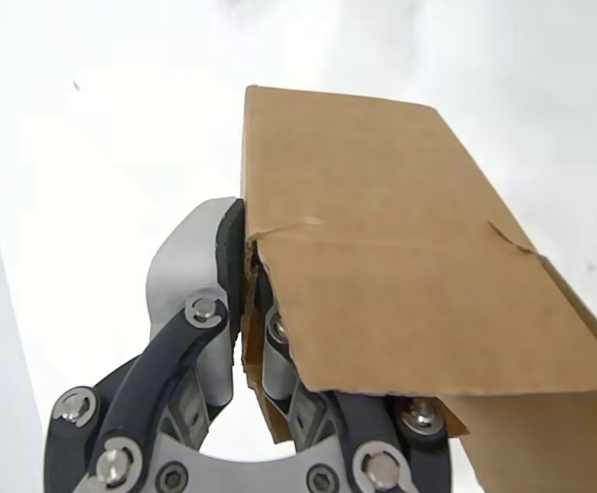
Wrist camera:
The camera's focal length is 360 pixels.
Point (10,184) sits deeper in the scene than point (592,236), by 0.087m.
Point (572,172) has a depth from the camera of 0.238m.
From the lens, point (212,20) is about 0.268m away.
